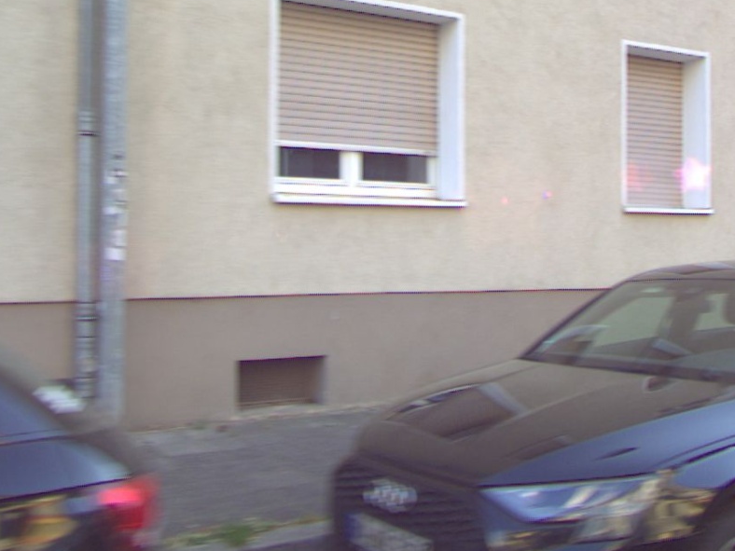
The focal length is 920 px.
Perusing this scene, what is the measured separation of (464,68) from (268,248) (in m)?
2.37

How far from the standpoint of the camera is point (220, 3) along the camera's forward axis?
21.9 feet

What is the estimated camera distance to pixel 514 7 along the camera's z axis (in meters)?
8.12

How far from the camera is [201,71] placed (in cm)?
659

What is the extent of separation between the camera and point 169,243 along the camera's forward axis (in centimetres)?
650

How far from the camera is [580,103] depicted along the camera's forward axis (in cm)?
850

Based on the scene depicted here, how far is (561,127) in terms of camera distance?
8385 millimetres

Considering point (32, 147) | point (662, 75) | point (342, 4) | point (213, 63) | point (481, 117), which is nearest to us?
point (32, 147)

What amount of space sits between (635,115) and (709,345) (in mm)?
4757

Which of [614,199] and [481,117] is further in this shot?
[614,199]

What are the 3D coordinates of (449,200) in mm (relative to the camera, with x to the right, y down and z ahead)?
(706, -623, 7899)

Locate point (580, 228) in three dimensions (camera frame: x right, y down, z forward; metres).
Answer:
(2.00, -0.42, 8.58)

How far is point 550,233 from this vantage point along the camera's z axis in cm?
840

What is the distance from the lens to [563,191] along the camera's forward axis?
334 inches

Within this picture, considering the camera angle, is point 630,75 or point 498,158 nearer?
point 498,158

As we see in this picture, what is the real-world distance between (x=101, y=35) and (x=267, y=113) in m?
1.35

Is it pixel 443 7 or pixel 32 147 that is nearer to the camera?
pixel 32 147

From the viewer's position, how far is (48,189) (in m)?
6.11

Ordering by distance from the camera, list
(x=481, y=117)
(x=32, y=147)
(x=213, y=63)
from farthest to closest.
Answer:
(x=481, y=117) → (x=213, y=63) → (x=32, y=147)

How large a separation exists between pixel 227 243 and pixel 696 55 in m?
5.48

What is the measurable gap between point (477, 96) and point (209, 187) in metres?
2.56

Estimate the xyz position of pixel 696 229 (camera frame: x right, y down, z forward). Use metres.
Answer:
(3.37, -0.46, 9.41)

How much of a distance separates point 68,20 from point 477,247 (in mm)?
3787
